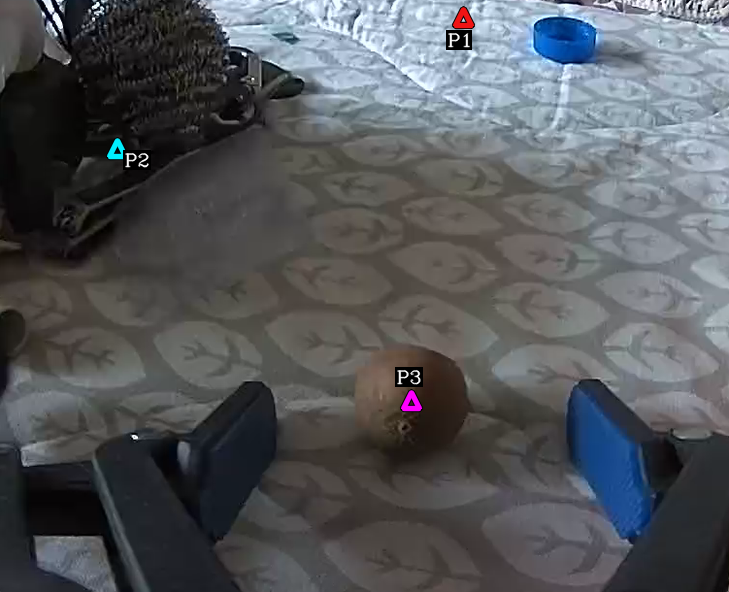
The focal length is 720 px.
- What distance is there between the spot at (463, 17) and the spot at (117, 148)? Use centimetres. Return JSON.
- {"result_cm": 17}
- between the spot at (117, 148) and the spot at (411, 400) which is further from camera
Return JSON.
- {"result": "spot at (117, 148)"}
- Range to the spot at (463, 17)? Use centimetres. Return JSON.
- {"result_cm": 29}
